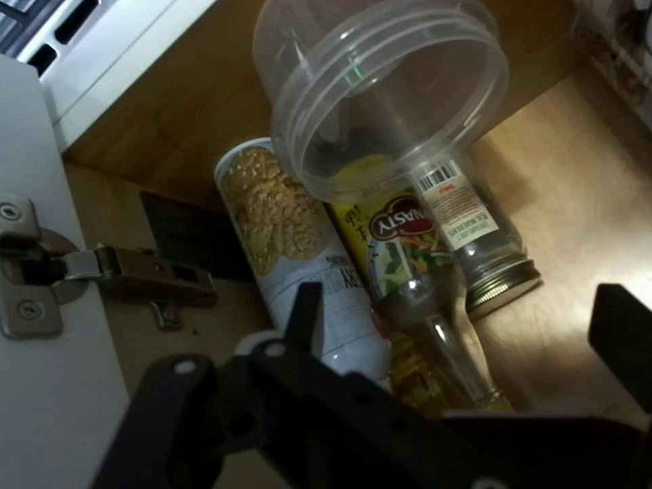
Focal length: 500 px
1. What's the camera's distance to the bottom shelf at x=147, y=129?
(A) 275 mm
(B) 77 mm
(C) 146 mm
A
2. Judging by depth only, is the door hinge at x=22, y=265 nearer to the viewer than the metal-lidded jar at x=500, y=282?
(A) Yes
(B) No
A
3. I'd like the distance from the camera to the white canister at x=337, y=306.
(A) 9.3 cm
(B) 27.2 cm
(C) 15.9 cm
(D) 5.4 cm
B
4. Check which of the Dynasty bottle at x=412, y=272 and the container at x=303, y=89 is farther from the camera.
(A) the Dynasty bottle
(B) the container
A
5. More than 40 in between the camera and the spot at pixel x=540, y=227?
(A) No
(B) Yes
A
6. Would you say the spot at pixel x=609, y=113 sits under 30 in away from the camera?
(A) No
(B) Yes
B
